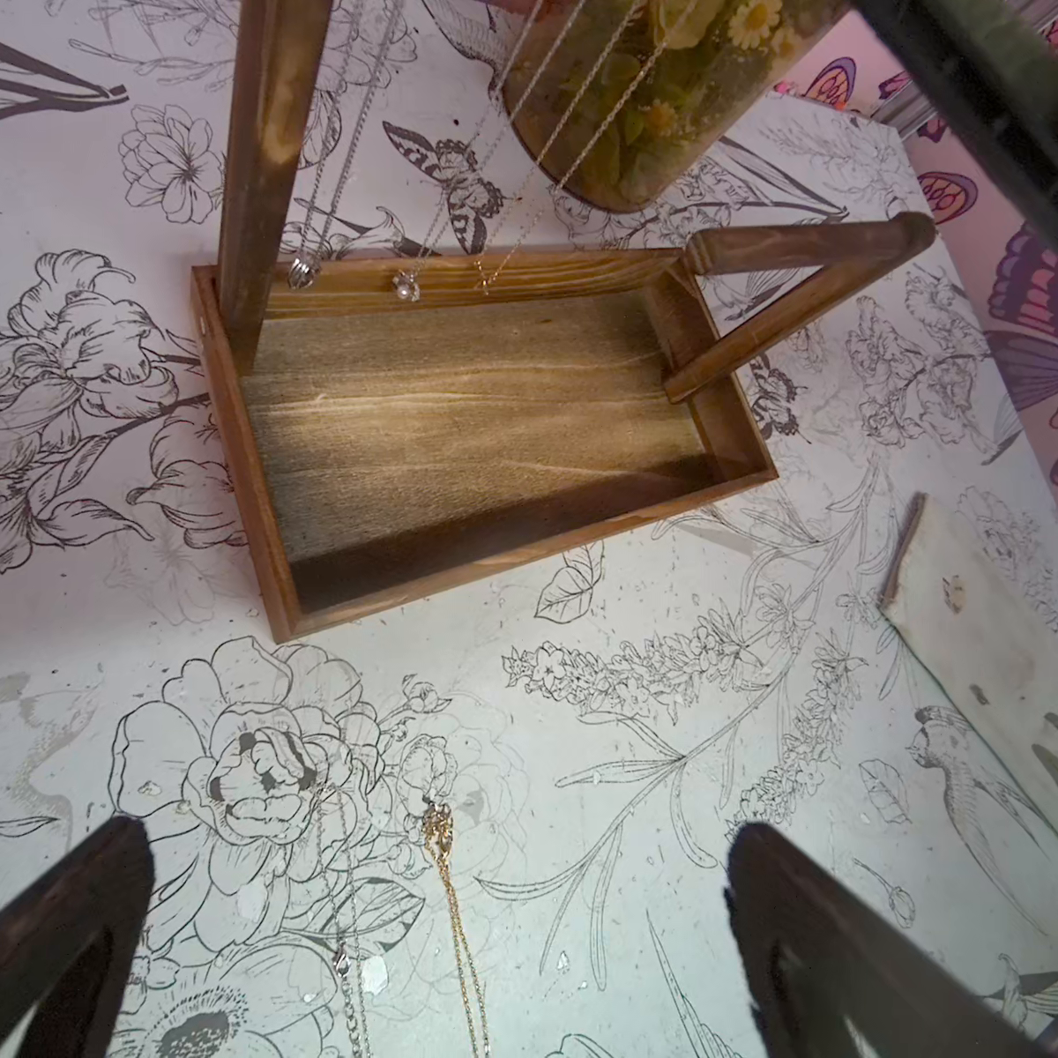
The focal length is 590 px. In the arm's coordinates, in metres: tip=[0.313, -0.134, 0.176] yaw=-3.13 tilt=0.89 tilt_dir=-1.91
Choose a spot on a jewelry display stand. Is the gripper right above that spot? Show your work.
Jewelry display stand: pixel (460, 431)
Going straight down, the gripper lands at: (279, 792)
Gap right in the picture ≈ 0.079 m
Gap up in the picture ≈ 0.164 m
Picture right, in the arm's axes = (cos(yaw), sin(yaw)) = (cos(-3.13), sin(-3.13)) = (-1.000, -0.012)
Picture up, in the arm's axes = (-sin(yaw), cos(yaw)) = (0.012, -1.000)
Move = gap right * picture right + gap up * picture up = 0.079 * (-1.000, -0.012) + 0.164 * (0.012, -1.000) = (-0.077, -0.165) m
New position = tip + move = (0.313, -0.134) + (-0.077, -0.165) = (0.236, -0.299) m
Length of the move = sqrt((-0.077)^2 + (-0.165)^2) = 0.182 m
Lined up (within 0.02 m)? 0.182 >= 0.02, so no
